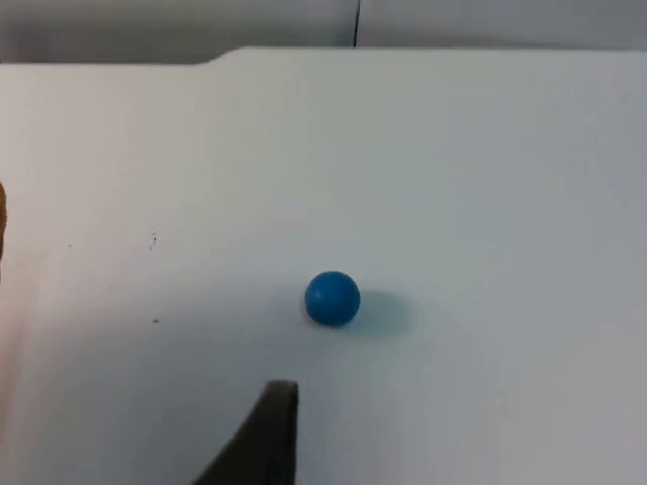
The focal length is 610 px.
Can you estimate how far the small blue ball at (333, 297) is from the point at (441, 240)? In centimeters, please.
about 12.3 cm
the depth at the small blue ball at (333, 297)? In centimeters, please.
about 43.7 cm
Which of the point at (341, 169) and the point at (148, 400) is at the front, depth-wise?
the point at (148, 400)
Can you tell how far the point at (441, 240) is from the camera? In centimeters, please.
about 50.8 cm
Compute the depth of the point at (641, 364) in camera coordinates. In centimeters, please.
about 45.9 cm
What is the Euclidean distance between the point at (155, 85) and the point at (641, 364)? In centimeters, please.
about 48.0 cm
How far off is the point at (122, 228) from whoever took this picture? In centimeters, please.
about 50.7 cm
Is the point at (155, 85) nearer the camera than the point at (593, 245) is?
no
